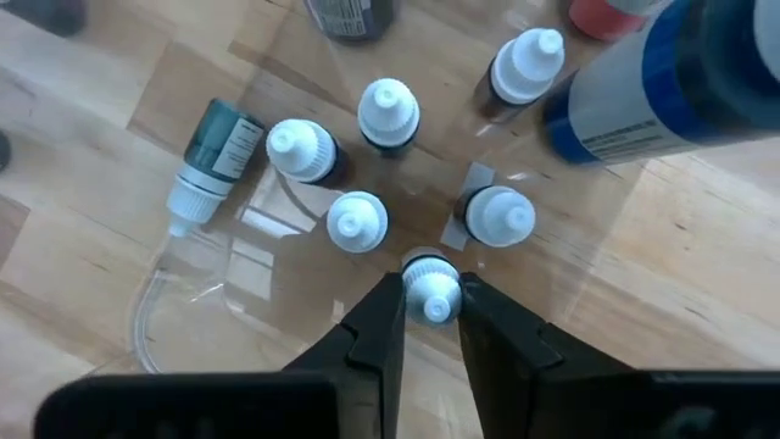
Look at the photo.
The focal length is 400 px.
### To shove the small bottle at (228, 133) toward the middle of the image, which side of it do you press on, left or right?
left

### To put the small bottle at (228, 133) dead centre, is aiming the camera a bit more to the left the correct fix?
yes

